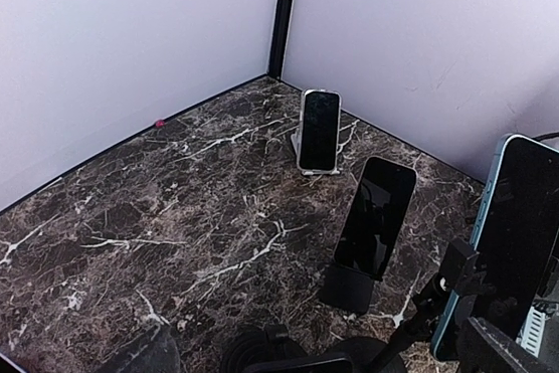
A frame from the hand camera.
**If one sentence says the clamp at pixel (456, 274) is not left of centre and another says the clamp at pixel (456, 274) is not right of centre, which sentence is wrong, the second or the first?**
The second.

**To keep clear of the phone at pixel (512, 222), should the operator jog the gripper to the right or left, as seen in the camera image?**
Left.

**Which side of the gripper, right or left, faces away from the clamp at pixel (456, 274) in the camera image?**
Left.

